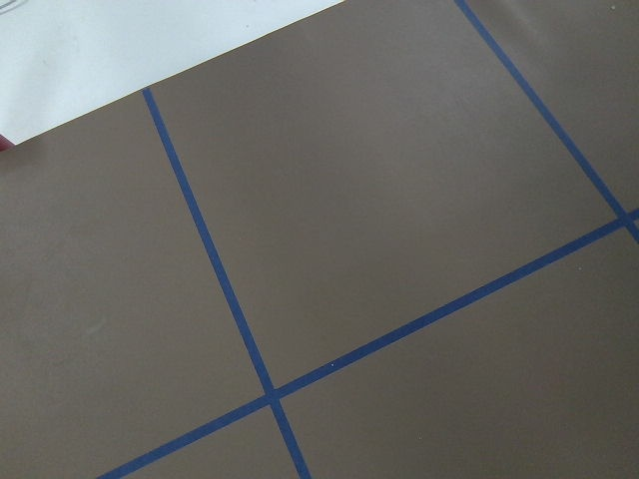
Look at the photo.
[request] The spot at pixel <316, 32> and the spot at pixel <520, 378>: which is further from the camera?
[reply] The spot at pixel <316, 32> is the more distant one.
[request] Which of these two is further from the camera: the spot at pixel <215, 37>, the spot at pixel <596, 182>?
[reply] I think the spot at pixel <215, 37>.
[request] Who's closer to the camera, the spot at pixel <170, 360> or the spot at pixel <291, 25>?
[reply] the spot at pixel <170, 360>
[request] Estimate depth: the spot at pixel <526, 418>. Use metres.
[reply] 0.425 m, roughly.
[request] Length of the straight line joining the spot at pixel <291, 25> and the spot at pixel <526, 418>, in metres?
[reply] It's about 0.519 m.
